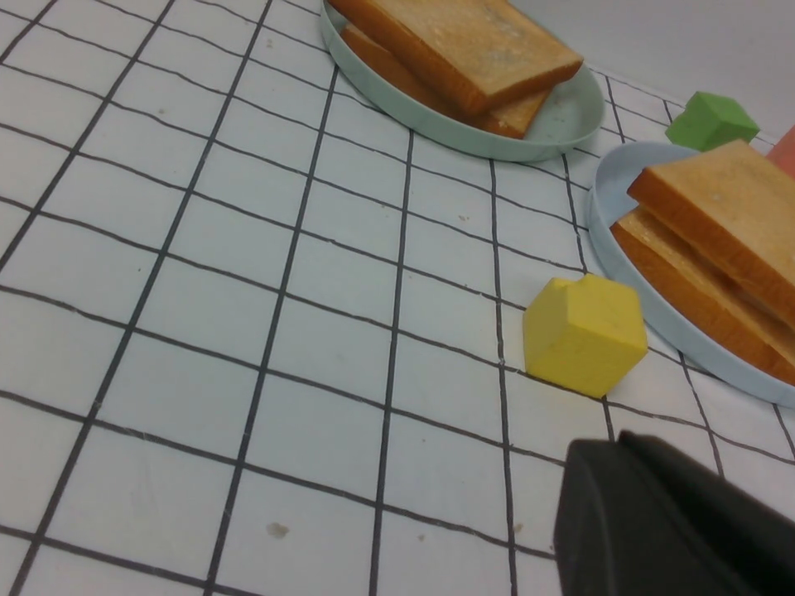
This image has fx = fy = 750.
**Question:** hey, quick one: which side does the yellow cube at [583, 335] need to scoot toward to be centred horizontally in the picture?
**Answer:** left

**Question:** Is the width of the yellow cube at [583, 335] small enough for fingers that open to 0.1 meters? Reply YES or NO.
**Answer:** YES

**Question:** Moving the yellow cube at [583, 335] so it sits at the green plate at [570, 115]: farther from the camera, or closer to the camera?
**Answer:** farther

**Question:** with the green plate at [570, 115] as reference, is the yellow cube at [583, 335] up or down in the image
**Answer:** down

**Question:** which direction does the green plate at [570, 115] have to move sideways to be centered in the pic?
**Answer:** left

